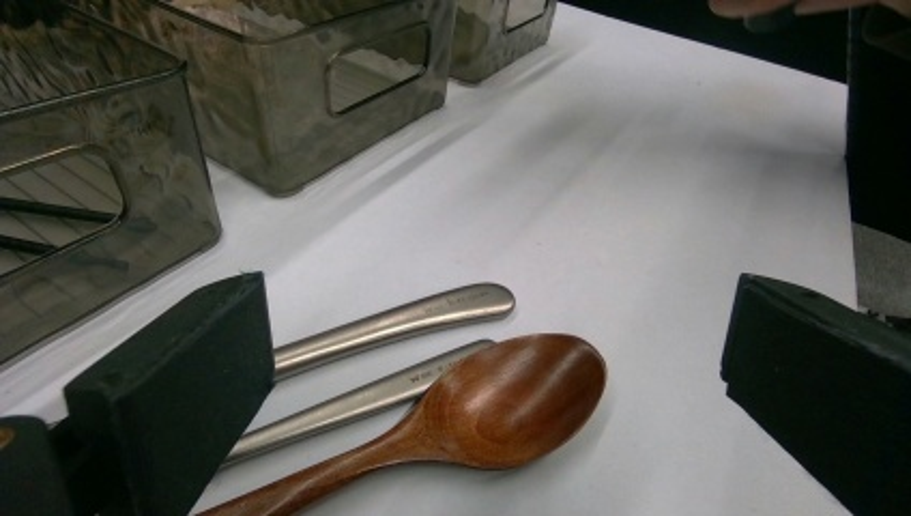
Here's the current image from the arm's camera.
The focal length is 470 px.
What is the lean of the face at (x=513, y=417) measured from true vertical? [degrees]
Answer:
about 71 deg
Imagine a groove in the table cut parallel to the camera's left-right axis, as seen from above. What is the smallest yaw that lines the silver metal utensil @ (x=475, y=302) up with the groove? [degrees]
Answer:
about 24 deg
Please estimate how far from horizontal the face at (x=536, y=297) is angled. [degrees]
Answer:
about 0 deg
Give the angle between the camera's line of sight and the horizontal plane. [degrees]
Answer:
about 44 deg
